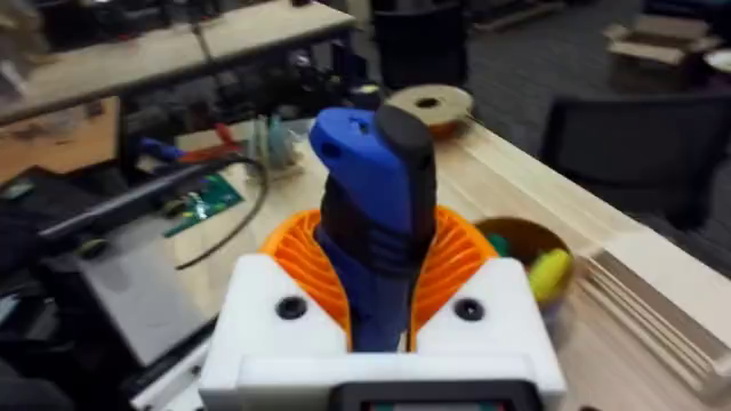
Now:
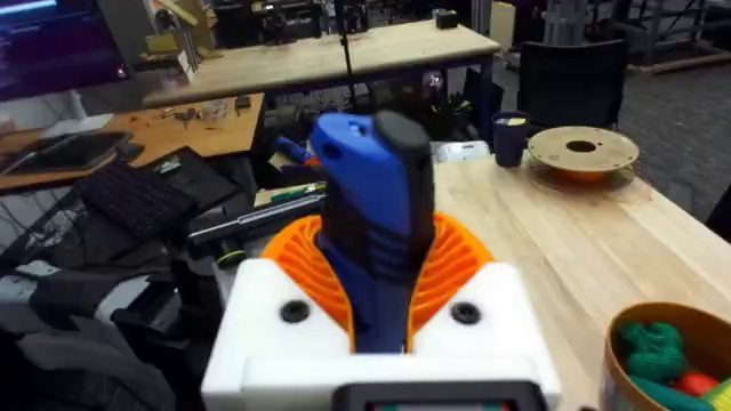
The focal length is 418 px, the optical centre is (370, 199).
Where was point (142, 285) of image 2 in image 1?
[9, 305]
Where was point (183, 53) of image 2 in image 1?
[6, 62]
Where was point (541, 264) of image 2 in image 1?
hidden
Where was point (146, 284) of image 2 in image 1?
[14, 302]
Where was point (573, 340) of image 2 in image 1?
hidden
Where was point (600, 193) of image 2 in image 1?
[449, 141]
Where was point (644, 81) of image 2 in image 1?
[491, 38]
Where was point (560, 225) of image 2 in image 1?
hidden
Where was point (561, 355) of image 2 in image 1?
hidden
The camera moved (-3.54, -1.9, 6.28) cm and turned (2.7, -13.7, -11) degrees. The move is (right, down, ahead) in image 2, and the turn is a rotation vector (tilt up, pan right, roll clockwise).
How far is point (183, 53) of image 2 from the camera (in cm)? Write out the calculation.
Match in image 1: (6, 62)
Lens distortion: small
With the camera's turn undone = (6, 62) rotated by (-2.7, 13.7, 11) degrees = (181, 54)
Parallax in x = 181 - 183 = -2 px, too small to triangulate
Depth by eye ~ 176.3 cm
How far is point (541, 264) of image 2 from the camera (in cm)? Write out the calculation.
Match in image 1: hidden, so can't triangulate
Depth by eye ~ 66.7 cm
